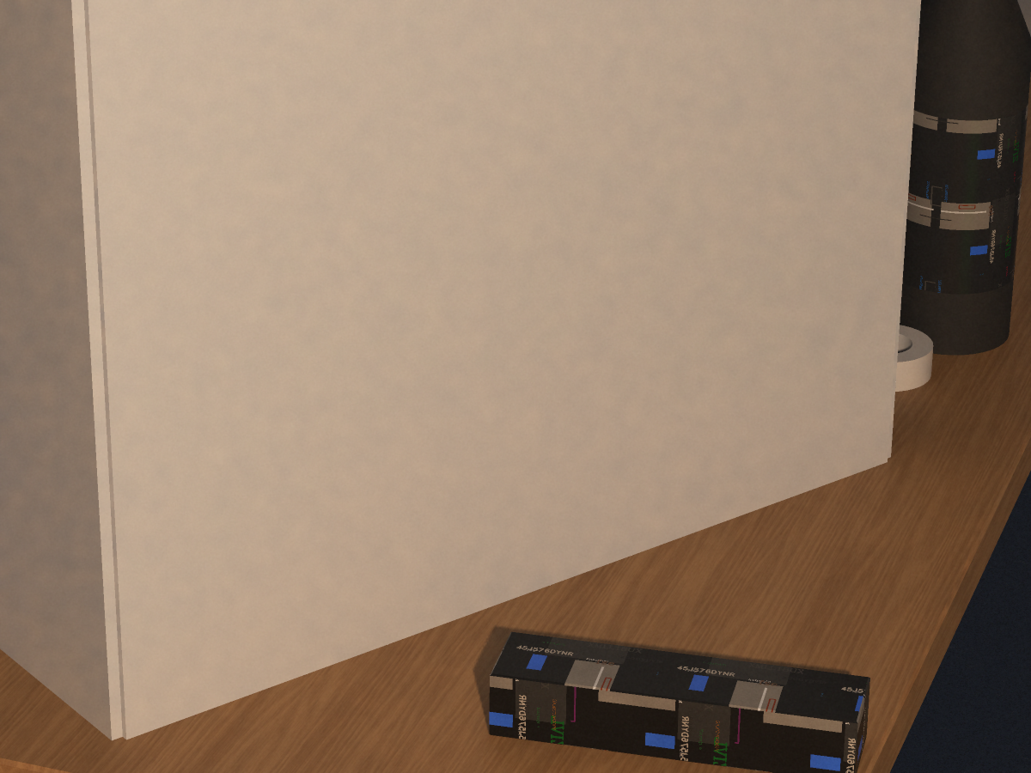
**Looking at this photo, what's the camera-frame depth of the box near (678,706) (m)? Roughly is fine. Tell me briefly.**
1.5m from the camera.

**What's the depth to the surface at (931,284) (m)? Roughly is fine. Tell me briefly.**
Approximately 1.9m.

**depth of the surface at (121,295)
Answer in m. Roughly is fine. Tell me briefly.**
Looks like 1.4m.

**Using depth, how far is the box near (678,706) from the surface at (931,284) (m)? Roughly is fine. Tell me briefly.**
About 0.5m, straight-line.

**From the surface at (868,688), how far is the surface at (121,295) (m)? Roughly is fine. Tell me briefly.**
Best guess: 0.4m.

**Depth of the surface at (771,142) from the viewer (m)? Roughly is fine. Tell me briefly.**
Roughly 1.6m from the viewpoint.

